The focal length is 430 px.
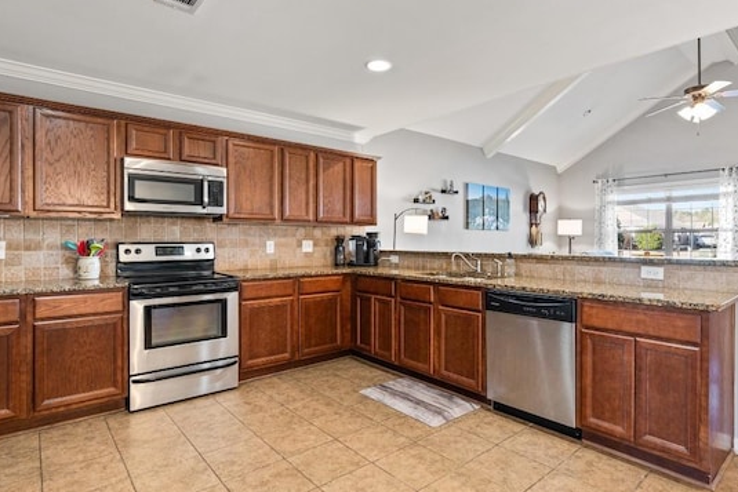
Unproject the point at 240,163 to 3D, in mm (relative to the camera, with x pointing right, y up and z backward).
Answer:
(-1130, 736, -3807)

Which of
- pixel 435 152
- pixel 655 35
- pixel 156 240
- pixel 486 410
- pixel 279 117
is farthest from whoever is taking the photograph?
pixel 435 152

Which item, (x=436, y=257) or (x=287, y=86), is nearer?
(x=287, y=86)

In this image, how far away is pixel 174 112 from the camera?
12.3ft

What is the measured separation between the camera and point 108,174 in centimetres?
319

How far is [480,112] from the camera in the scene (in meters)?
5.83

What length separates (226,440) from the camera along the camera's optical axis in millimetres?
2614

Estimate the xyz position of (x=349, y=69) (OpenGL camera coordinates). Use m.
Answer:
(-0.13, 1.27, -3.05)

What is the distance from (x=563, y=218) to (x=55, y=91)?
8.42 meters

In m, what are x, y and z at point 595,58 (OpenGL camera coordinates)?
(1.51, 1.25, -2.76)

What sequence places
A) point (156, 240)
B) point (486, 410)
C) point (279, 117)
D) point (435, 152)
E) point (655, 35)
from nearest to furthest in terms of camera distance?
1. point (655, 35)
2. point (486, 410)
3. point (156, 240)
4. point (279, 117)
5. point (435, 152)

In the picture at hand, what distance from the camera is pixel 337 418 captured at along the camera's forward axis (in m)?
2.89

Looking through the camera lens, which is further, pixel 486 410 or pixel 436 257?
pixel 436 257

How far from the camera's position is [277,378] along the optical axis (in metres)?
3.72

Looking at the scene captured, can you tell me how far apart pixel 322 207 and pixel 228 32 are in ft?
6.67

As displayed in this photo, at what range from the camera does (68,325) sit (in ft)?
9.23

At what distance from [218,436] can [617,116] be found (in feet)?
26.2

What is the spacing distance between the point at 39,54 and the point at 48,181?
83 cm

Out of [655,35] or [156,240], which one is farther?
[156,240]

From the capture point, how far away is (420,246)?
5.76 m

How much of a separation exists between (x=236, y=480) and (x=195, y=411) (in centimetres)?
102

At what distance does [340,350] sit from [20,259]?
2613 mm

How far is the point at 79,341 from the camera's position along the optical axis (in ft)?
9.39
